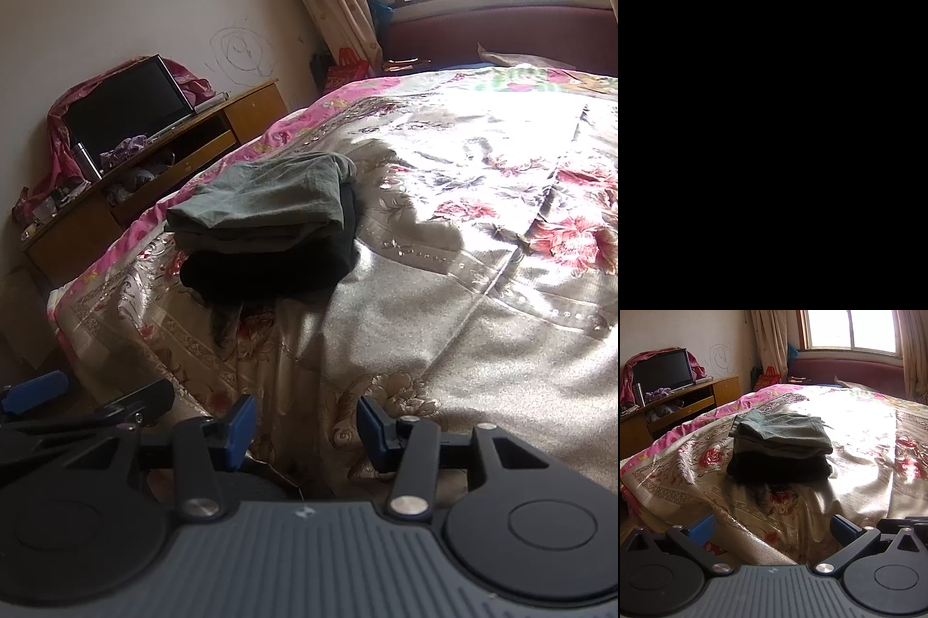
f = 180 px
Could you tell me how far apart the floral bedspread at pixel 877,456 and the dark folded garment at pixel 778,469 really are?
25.8 centimeters

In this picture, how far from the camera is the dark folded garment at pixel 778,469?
34.6 centimeters

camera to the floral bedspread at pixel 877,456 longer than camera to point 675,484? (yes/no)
Yes

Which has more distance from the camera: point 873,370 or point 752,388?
Point 752,388

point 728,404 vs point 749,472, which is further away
Point 728,404

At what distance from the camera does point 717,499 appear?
33.6 centimeters

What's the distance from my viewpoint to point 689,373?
143.6 centimeters

